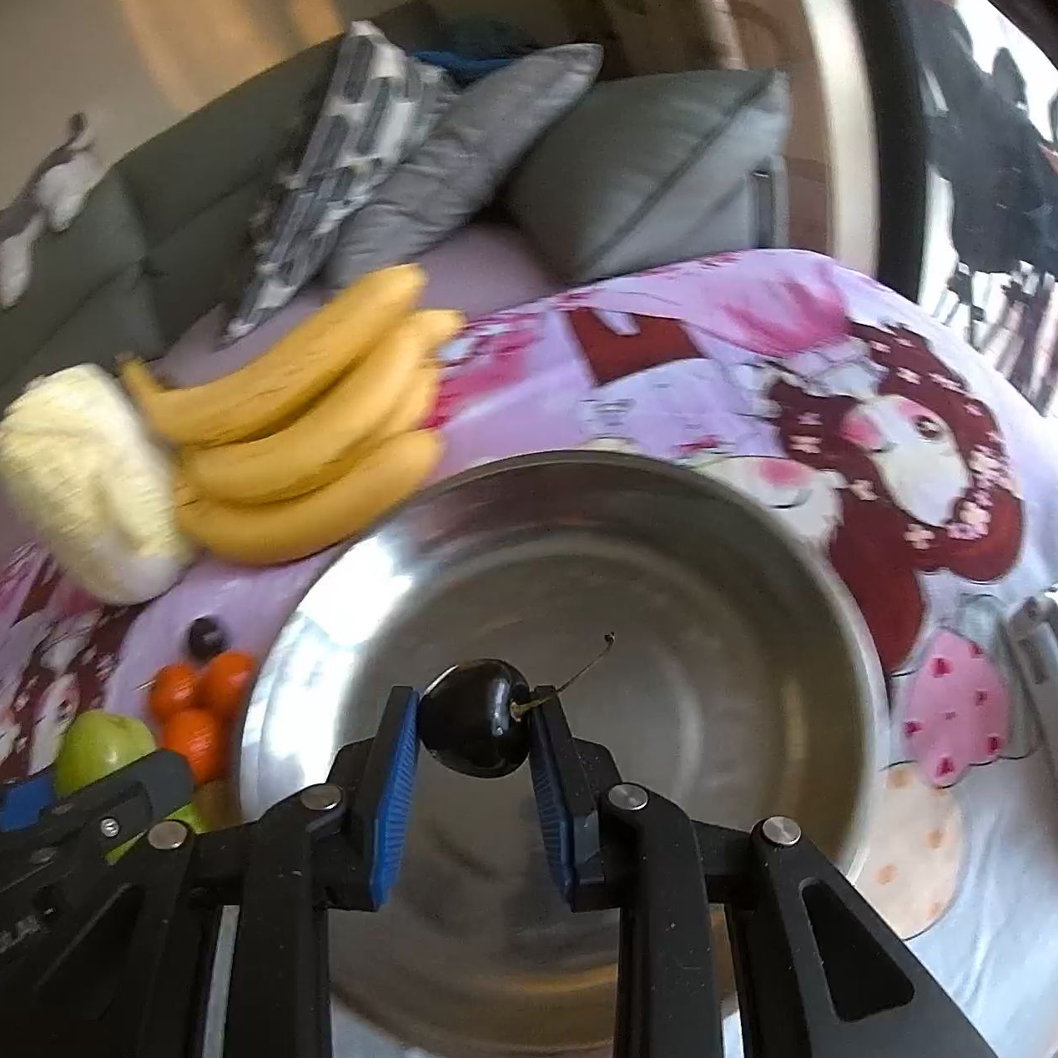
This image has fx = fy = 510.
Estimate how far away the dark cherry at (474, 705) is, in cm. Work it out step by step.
True size: about 2.6 cm
Endpoints: (473, 775), (475, 661)
Size in the image = sqrt((475 - 473)^2 + (775 - 661)^2) = 114 px
Distance from the camera = focal length * true size / size in the image = 510 * 2.6 / 114 = 11.6 cm
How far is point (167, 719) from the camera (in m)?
0.22
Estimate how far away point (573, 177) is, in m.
0.37
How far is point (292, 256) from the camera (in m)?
0.48
